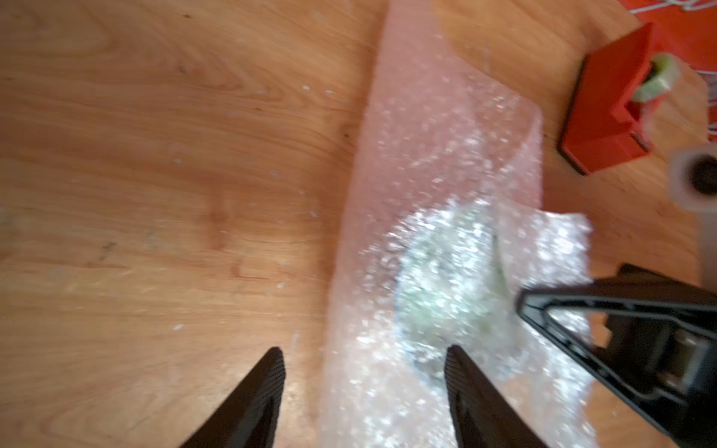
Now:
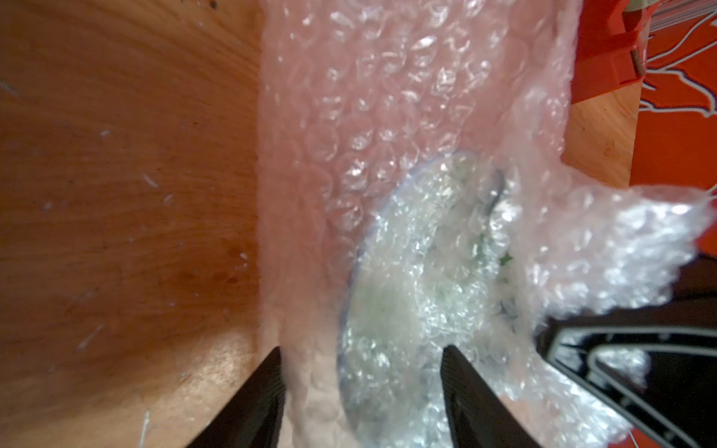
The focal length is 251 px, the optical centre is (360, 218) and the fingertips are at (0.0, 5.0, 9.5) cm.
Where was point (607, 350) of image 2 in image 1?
[556, 311]
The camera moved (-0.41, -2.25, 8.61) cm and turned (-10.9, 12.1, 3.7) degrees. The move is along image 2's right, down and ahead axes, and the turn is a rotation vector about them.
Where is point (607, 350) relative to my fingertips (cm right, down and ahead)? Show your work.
In image 1: (556, 311)
Lens distortion: small
With the camera's turn undone = (556, 311) rotated by (10.9, -12.1, -3.7) degrees = (479, 243)
Shift in x = 479 - 607 = -128 px
Pixels from centre = 479 - 360 = 119 px
Depth = (focal length × move right - pixels from centre × move ahead) / shift = (251 × (-0.41) - 119 × 8.61) / (-128) = (-102.91 - 1024.59) / (-128) = -1127.5 / (-128) = 8.8 cm
Right of the camera ≈ 8.6 cm
Down from the camera ≈ 4.3 cm
Offset = (right, down, depth) - fingertips = (8.6, 4.3, 8.8) - (0.0, 5.0, 9.5) = (8.6, -0.7, -0.7) cm
Would the fingertips close on that exact spot? no
